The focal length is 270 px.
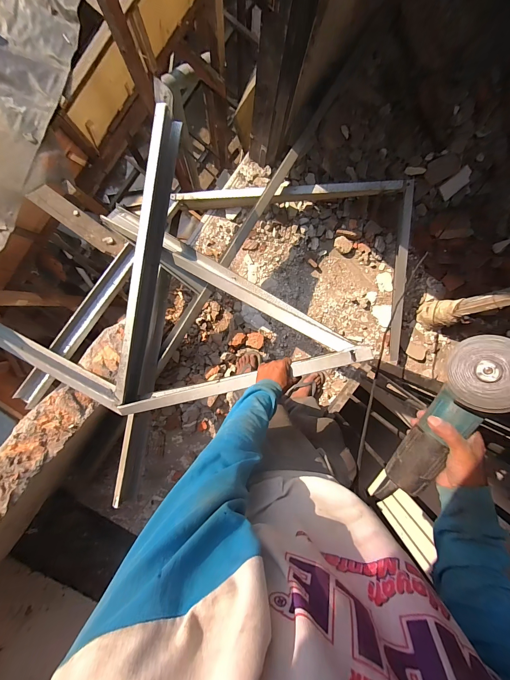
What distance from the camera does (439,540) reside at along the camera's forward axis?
401 mm

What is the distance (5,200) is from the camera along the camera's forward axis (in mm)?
1215

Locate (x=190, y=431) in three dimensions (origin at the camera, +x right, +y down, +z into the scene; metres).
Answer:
(-0.309, 0.441, 1.315)

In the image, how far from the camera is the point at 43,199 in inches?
47.88

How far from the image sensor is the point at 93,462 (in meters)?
1.212

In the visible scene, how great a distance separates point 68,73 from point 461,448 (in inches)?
75.21

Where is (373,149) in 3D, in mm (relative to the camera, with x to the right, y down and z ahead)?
(492, -794, 1141)

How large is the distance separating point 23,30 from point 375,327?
2019 mm

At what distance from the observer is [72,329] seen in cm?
109.4

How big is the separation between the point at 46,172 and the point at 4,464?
1182 mm

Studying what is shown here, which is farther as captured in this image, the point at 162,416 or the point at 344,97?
the point at 162,416

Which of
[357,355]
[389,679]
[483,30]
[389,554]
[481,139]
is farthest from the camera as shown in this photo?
[481,139]

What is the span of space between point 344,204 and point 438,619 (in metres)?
1.322

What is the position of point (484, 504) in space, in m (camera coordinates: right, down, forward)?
(0.310, 0.222, 0.370)

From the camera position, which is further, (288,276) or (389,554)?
(288,276)

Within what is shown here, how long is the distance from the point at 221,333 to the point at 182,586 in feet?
3.629

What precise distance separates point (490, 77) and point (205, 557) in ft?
5.288

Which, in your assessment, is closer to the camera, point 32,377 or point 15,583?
point 32,377

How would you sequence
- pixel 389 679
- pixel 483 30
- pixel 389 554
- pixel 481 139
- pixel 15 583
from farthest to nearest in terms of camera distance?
pixel 15 583, pixel 481 139, pixel 483 30, pixel 389 554, pixel 389 679

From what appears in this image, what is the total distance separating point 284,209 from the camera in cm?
121.8

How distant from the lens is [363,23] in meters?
0.897

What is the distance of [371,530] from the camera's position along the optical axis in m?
0.345

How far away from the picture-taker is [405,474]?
431mm
